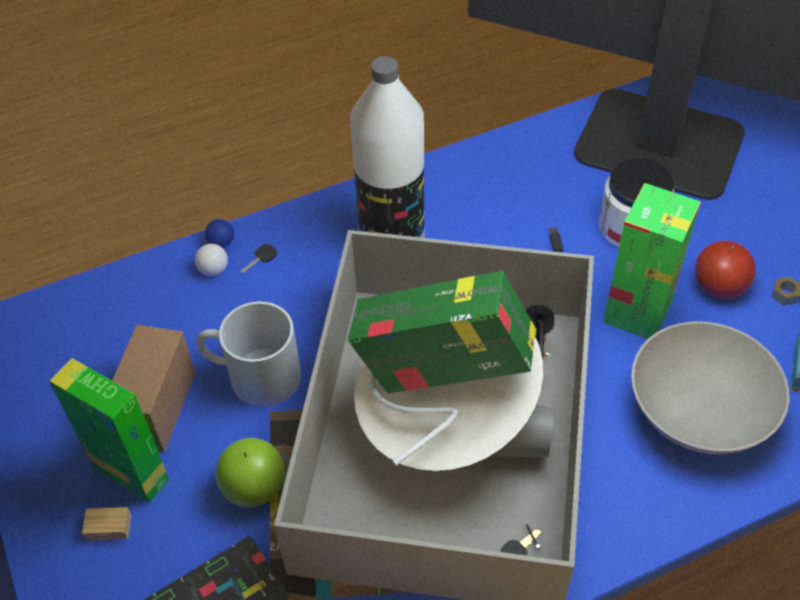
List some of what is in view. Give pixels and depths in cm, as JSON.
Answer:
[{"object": "USB stick", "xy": [555, 240], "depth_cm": 144.5}, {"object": "key", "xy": [262, 256], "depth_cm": 144.7}]

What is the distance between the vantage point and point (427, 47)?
2980mm

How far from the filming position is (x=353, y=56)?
296.3cm

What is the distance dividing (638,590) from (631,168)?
3.093ft

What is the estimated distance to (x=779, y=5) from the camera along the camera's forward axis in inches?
51.86

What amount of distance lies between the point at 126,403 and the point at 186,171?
1687 millimetres

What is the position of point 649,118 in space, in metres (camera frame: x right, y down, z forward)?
(0.350, -0.254, 1.499)

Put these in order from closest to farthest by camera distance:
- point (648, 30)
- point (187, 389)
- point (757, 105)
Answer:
point (187, 389)
point (648, 30)
point (757, 105)

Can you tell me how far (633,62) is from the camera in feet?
9.586

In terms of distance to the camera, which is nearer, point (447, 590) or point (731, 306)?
point (447, 590)

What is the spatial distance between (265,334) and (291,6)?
6.548ft

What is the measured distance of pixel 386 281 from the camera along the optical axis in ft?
4.519

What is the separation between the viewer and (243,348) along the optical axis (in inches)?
52.48

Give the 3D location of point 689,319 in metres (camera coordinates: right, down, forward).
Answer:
(0.371, 0.025, 1.371)

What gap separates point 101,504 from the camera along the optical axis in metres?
1.228

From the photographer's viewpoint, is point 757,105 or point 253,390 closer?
point 253,390

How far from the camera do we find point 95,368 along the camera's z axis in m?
1.344

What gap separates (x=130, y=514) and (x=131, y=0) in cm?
228.0
